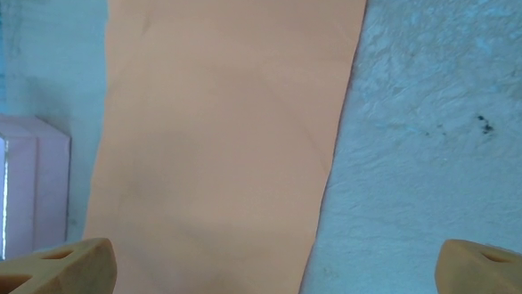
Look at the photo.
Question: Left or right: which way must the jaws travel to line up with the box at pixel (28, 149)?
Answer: Left.

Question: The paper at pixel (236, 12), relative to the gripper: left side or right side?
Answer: Left.

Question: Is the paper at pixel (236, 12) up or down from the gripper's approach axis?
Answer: Up.

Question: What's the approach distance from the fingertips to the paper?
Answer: 7.6 inches.

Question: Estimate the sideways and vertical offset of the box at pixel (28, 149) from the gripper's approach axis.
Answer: 11.5 inches to the left, 5.3 inches down.

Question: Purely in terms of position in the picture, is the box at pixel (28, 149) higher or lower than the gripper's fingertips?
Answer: Higher.

